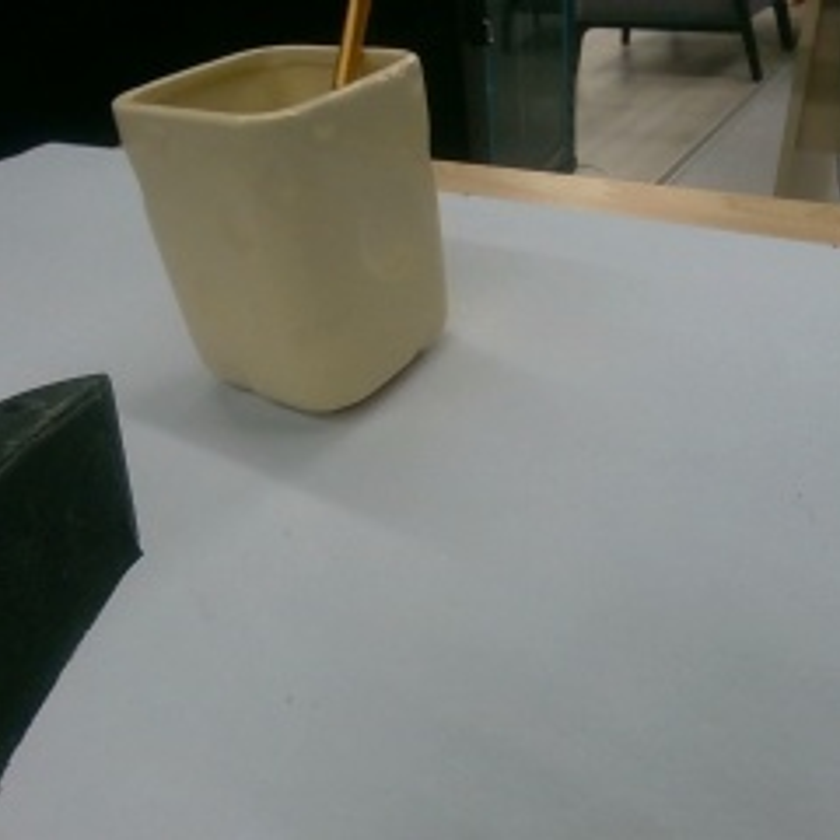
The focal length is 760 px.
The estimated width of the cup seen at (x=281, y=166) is 4.0 inches.
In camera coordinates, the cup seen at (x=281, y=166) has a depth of 8.7 inches.
